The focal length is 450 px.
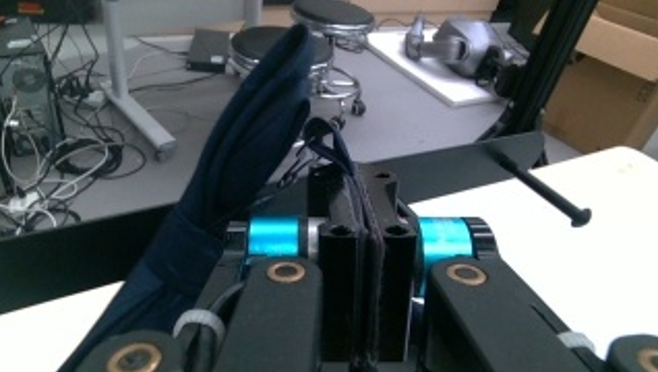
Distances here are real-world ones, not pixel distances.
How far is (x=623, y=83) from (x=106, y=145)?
1950 millimetres

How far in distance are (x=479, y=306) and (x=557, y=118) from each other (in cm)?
226.5

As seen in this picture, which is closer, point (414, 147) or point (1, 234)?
point (1, 234)

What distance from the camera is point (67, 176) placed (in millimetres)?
1342

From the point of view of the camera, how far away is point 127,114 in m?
1.597

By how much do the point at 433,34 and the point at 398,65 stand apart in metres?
0.396

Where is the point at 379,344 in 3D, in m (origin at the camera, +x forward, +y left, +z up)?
(0.084, -0.009, -0.029)

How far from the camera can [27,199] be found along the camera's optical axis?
120.8cm

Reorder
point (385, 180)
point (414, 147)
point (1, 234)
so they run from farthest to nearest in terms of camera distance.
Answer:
point (414, 147), point (1, 234), point (385, 180)

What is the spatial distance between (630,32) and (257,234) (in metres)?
2.091

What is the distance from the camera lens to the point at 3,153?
1.189 metres

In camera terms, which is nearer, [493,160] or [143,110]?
[493,160]

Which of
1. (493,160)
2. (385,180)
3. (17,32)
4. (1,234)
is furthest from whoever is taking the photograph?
(17,32)

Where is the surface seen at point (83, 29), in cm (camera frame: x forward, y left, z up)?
(225.4, 127.9, 81.4)

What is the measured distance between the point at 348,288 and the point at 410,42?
8.809ft

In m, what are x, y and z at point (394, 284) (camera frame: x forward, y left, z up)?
(0.082, -0.012, -0.018)

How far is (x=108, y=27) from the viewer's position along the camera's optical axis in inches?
57.78

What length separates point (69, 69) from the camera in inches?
75.25

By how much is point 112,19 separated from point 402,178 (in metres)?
1.583

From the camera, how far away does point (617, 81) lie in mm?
1826

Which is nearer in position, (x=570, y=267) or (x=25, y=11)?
(x=570, y=267)

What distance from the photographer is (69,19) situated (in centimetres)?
228.8

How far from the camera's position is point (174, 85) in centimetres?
194.7
